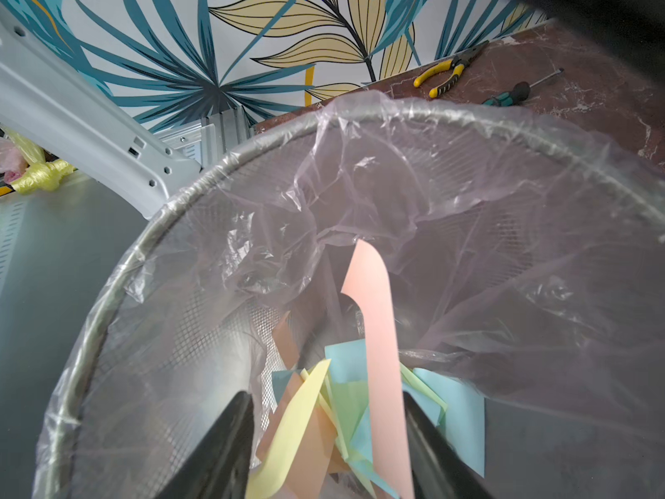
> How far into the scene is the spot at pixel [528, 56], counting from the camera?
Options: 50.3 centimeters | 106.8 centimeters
50.3 centimeters
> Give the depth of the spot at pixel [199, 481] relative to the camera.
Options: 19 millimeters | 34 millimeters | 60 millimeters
60 millimeters
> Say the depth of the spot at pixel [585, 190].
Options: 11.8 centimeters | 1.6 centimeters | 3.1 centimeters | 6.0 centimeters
11.8 centimeters
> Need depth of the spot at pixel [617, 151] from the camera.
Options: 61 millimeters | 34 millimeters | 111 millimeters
111 millimeters
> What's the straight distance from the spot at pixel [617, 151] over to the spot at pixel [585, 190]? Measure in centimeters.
1.5 centimeters
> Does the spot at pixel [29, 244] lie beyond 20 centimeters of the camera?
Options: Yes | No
Yes
